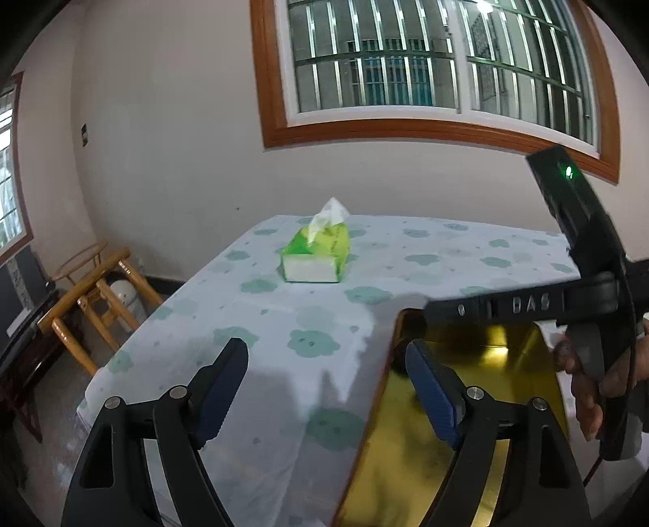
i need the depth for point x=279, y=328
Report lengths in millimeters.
Looks like 322 millimeters.
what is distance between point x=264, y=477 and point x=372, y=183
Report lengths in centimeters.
Looks like 85.1 centimeters.
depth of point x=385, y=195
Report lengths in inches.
Depth: 32.3 inches.
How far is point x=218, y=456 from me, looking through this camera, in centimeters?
That's 17.0 centimeters.
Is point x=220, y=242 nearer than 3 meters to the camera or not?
yes
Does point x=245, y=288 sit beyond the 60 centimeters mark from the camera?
no
